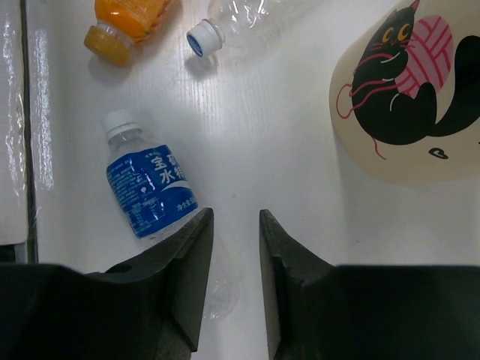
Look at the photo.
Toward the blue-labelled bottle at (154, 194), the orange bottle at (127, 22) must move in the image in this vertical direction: down.
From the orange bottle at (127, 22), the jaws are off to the right as seen in the photo.
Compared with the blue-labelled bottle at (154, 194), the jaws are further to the right in the image.
